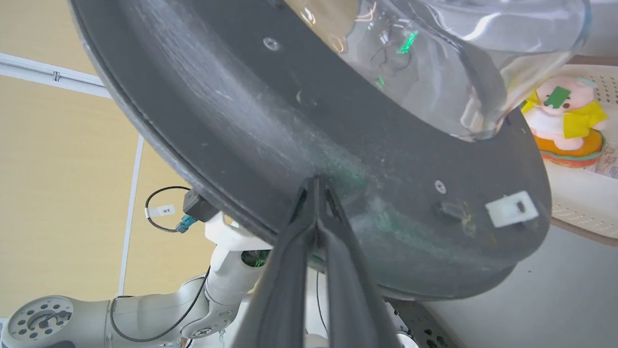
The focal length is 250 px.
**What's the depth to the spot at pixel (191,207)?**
0.282 metres

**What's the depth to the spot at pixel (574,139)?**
0.377 metres

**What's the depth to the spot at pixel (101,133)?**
0.756 metres

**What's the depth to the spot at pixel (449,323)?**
0.587 metres

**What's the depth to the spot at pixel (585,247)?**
0.400 metres

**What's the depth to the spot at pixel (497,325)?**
0.501 metres

